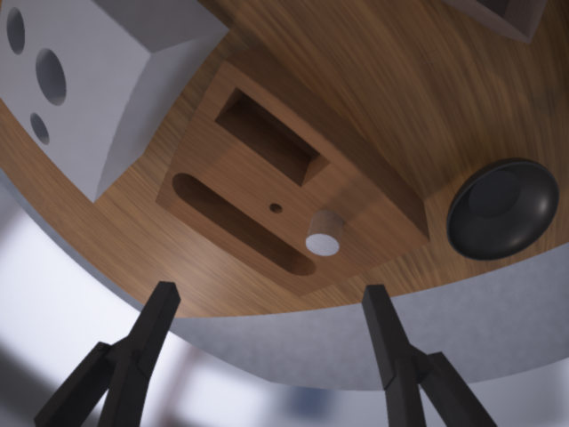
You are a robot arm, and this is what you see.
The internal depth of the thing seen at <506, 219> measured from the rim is 2.2 cm.
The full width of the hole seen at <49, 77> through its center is 3.5 cm.
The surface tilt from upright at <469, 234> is 48 deg.
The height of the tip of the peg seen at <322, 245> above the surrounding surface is 1.7 cm.
